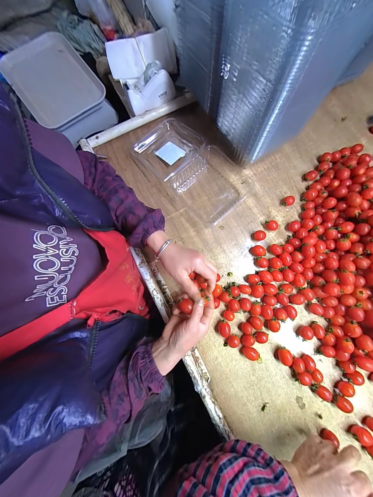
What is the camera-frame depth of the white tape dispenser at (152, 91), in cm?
45.6
